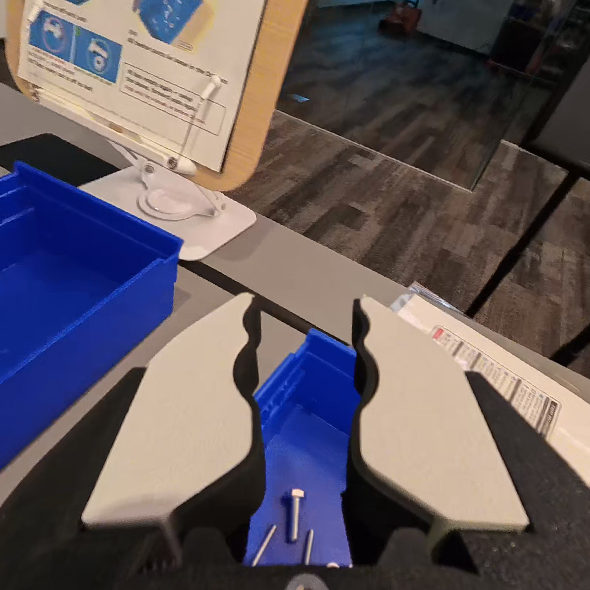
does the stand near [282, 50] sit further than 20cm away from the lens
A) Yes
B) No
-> A) Yes
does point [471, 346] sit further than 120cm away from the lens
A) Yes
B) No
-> B) No
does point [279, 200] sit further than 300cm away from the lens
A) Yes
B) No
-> B) No
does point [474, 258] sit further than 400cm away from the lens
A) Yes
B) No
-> B) No
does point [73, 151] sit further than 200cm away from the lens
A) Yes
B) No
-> B) No
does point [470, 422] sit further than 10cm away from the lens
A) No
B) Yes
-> A) No
